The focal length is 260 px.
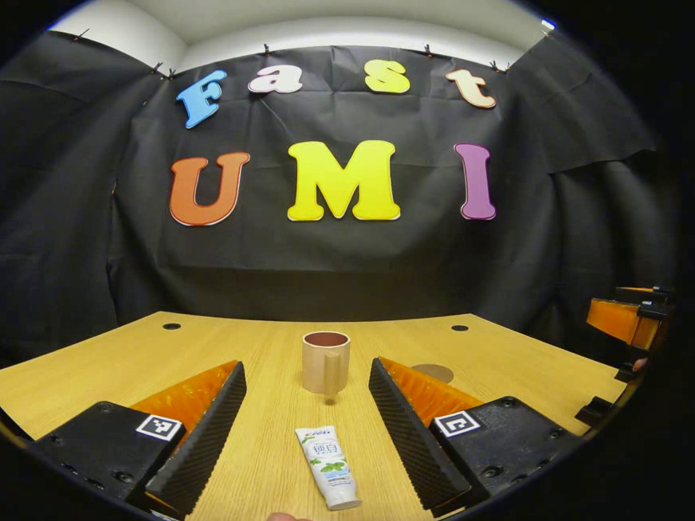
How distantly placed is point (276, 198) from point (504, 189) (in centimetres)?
79.3

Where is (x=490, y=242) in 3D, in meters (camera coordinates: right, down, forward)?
(0.491, -0.067, 0.769)

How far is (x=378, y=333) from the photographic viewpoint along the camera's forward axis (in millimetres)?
615

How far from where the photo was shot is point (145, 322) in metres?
0.511

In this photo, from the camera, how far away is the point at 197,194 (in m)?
0.685

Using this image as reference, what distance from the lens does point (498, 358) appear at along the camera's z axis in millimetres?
417

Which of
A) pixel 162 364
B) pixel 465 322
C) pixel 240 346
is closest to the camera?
pixel 162 364

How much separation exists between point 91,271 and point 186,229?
371mm

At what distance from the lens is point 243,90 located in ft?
2.237

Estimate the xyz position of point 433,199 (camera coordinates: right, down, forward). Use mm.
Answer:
(276, -215, 756)

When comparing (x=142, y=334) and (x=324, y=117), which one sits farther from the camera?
(x=324, y=117)

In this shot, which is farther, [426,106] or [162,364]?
[426,106]

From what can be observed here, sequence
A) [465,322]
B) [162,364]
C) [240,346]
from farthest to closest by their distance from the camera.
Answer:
[465,322] > [240,346] > [162,364]

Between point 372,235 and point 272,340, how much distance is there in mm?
436

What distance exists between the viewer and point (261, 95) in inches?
27.26

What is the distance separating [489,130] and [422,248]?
65.1 cm

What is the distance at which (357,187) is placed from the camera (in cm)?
74.8

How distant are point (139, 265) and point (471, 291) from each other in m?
1.121

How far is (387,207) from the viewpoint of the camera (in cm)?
75.5

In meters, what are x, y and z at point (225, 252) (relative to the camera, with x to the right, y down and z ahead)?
(-0.362, -0.029, 0.699)

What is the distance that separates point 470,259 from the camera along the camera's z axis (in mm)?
783

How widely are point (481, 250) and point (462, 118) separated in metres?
0.601

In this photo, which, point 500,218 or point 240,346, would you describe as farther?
point 500,218
